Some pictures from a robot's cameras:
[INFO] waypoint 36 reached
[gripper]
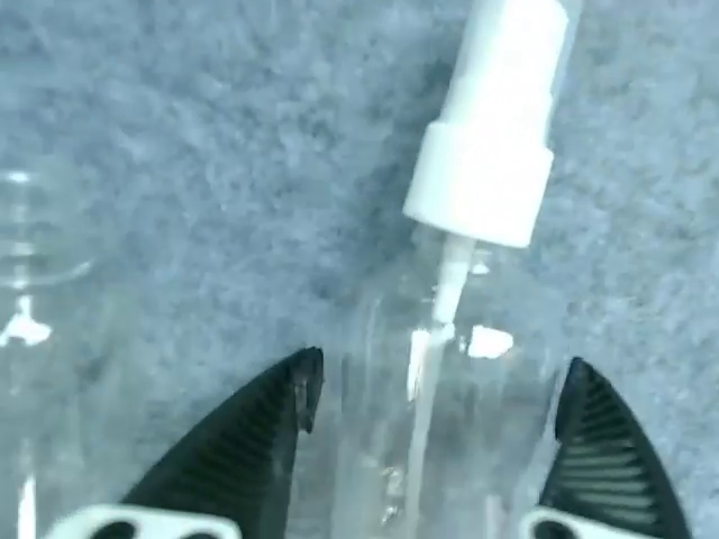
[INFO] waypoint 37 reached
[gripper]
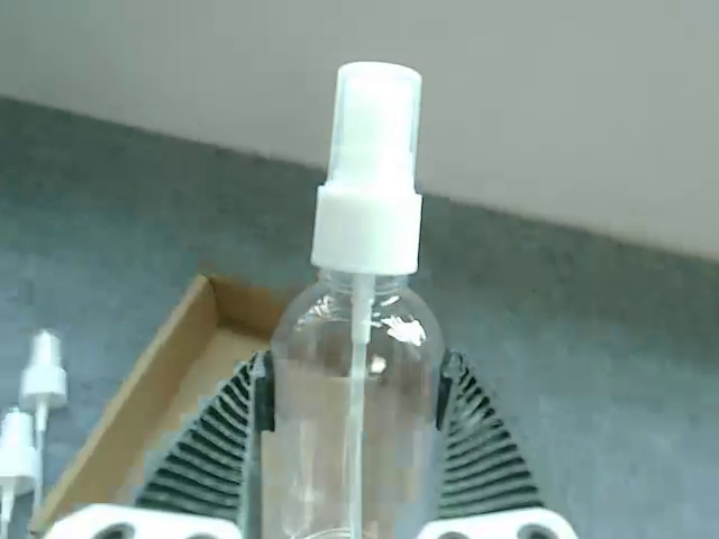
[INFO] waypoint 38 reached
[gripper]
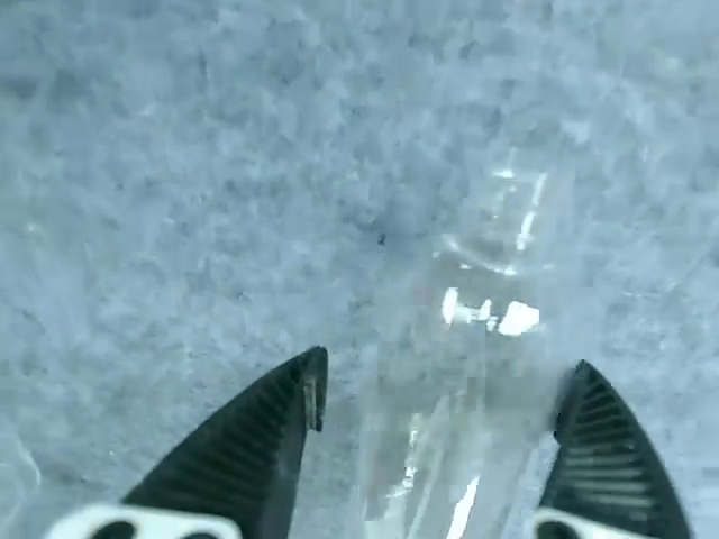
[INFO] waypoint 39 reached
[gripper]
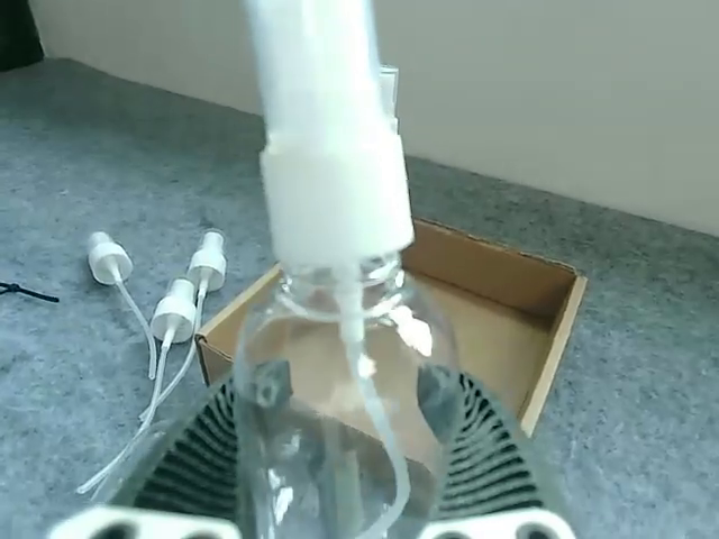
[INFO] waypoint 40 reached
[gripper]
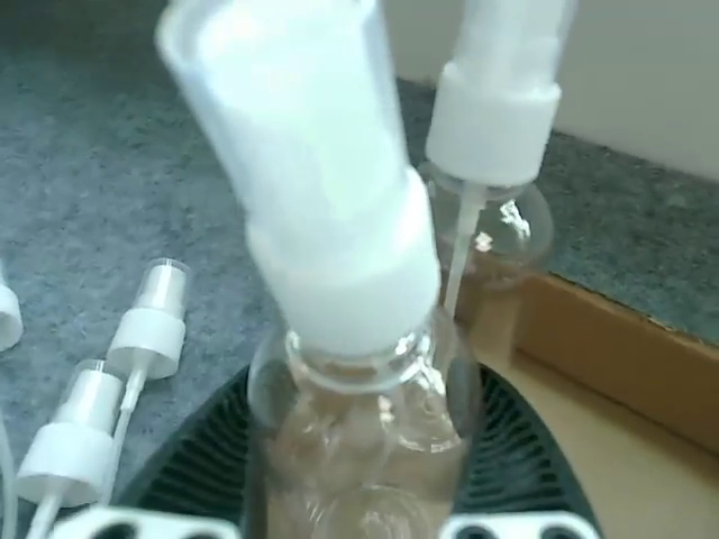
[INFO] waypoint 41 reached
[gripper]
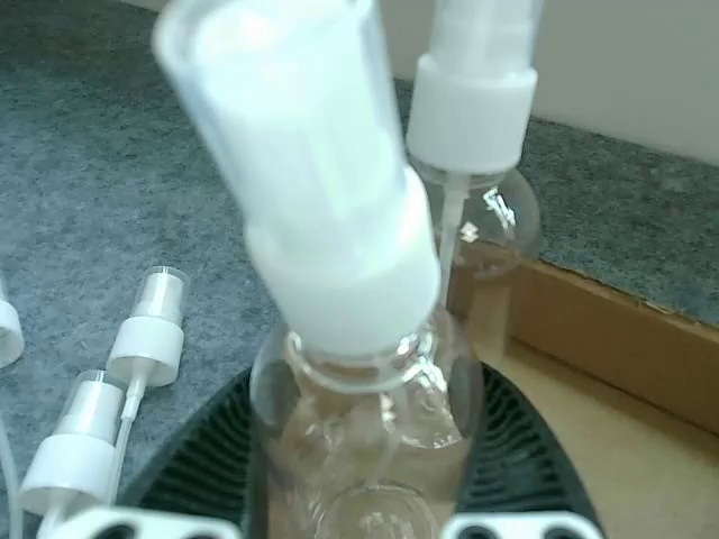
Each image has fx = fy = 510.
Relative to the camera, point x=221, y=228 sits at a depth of 24 centimetres.
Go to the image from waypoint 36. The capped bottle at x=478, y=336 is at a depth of 12 centimetres.
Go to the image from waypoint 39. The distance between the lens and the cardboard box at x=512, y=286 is 32 centimetres.
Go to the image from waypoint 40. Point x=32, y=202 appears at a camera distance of 24 centimetres.
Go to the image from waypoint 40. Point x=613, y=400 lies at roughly 18 centimetres from the camera.
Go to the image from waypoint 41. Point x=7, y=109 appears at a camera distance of 31 centimetres.
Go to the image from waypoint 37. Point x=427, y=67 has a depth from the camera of 36 centimetres.
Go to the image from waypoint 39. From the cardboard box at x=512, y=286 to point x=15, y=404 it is 28 centimetres.
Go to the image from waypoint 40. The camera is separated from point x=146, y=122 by 29 centimetres.
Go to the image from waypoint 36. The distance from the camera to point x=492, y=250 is 12 centimetres.
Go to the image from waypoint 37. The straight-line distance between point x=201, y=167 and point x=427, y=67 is 21 centimetres.
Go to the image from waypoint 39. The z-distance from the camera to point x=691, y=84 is 37 centimetres.
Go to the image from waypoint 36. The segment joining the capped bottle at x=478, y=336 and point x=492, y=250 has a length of 2 centimetres.
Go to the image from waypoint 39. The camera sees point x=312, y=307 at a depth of 9 centimetres.
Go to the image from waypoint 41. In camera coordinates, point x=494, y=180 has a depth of 10 centimetres.
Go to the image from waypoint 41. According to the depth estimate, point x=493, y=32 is 9 centimetres from the camera.
